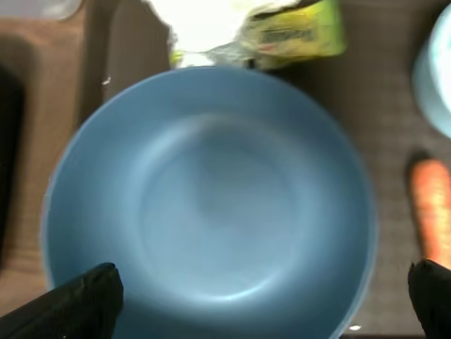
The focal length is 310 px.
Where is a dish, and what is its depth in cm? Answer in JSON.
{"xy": [210, 197], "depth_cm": 23.2}
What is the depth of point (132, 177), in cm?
22.2
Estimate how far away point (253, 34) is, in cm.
23.1
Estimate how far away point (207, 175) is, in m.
0.233
